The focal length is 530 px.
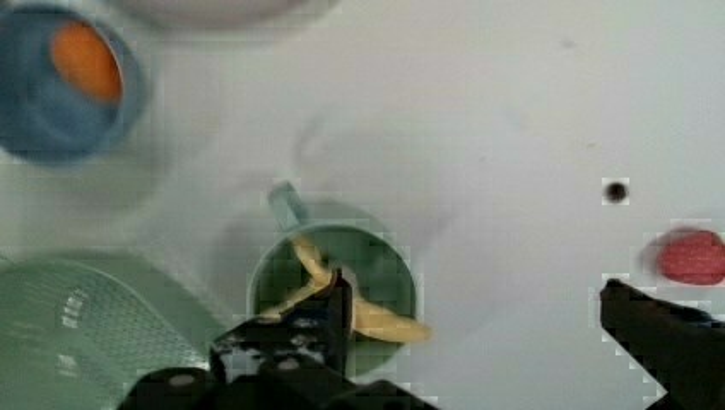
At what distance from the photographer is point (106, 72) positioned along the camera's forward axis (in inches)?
15.24

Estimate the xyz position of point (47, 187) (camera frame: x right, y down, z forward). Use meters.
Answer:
(-0.259, -0.010, 0.424)

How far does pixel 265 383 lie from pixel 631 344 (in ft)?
0.347

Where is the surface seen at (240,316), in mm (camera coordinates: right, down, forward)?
(-101, 91, 410)

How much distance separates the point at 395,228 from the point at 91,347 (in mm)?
245

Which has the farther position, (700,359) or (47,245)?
(47,245)

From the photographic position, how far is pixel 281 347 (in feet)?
0.366

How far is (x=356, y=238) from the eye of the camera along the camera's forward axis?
0.410m

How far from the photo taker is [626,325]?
0.492 feet

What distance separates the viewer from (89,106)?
0.397 meters

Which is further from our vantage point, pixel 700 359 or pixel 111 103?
pixel 111 103

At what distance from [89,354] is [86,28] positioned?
0.786ft

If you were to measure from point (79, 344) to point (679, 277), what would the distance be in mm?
449

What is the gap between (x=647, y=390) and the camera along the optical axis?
385 millimetres

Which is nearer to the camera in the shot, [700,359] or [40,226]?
[700,359]

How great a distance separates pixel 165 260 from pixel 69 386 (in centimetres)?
11.2

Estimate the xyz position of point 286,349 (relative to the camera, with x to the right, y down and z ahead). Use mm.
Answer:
(-17, 31, 109)

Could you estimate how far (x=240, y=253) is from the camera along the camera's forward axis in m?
0.413

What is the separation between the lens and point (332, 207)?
0.413 m

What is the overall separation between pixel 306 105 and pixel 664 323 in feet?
1.080

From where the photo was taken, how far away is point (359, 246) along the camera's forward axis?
41.0 cm
